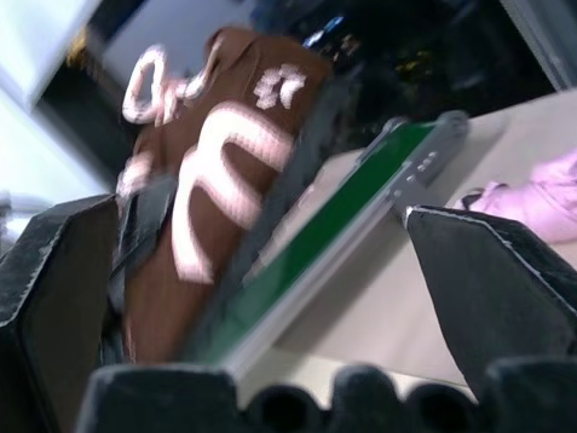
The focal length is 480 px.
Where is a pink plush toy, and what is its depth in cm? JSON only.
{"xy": [571, 192], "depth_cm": 33.7}
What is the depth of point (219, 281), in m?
0.142
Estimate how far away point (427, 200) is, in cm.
53.9
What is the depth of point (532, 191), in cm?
36.4
